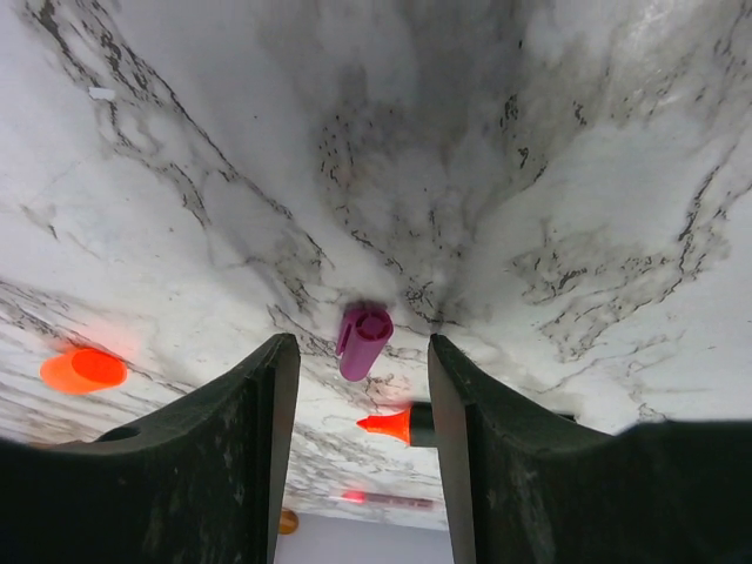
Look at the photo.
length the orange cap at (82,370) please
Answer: Best guess, 38 mm.
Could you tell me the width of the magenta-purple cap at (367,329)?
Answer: I'd estimate 15 mm.
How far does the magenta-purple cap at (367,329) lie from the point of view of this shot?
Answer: Roughly 139 mm from the viewpoint.
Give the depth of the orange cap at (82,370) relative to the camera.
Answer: The camera is 202 mm from the orange cap at (82,370).
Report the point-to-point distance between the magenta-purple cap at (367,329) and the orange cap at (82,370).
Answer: Straight line: 145 mm.
